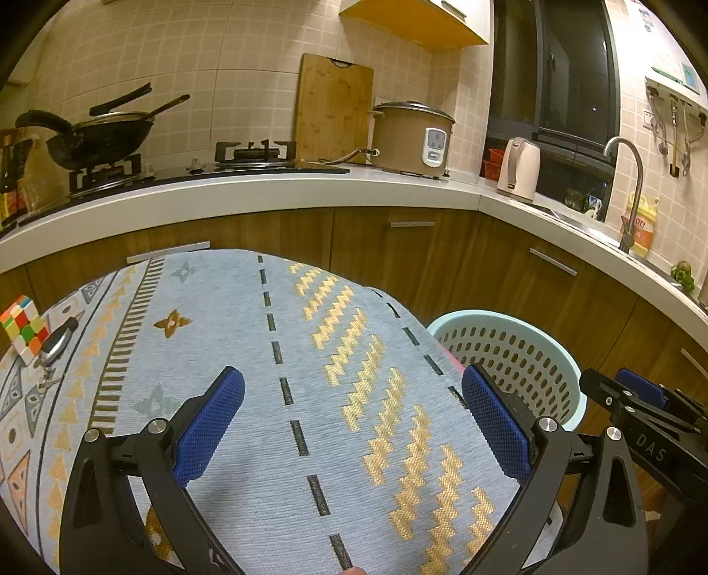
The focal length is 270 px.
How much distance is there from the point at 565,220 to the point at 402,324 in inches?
36.91

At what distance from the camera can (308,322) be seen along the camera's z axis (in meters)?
0.26

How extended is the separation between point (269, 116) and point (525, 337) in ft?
3.32

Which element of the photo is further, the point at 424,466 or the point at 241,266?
the point at 241,266

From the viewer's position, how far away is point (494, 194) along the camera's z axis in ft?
2.58

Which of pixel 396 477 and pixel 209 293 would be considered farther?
pixel 209 293

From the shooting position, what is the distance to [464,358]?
1.523 ft

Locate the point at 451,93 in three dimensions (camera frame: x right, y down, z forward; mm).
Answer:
(450, -920, 945)

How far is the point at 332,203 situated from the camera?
18.17 inches

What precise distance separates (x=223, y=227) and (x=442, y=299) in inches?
26.45

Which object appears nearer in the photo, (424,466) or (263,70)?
(424,466)

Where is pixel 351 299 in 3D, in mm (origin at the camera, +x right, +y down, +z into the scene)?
(-3, 7, 292)

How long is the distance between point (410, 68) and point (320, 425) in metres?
1.41

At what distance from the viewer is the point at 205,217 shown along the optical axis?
0.36 meters

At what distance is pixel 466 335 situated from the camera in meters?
0.44

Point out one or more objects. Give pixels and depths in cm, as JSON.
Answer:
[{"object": "patterned tablecloth", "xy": [275, 354], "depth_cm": 21.5}, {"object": "kitchen counter", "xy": [310, 186], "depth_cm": 42.3}]

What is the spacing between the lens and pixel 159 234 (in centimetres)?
32.7

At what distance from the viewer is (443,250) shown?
716 mm
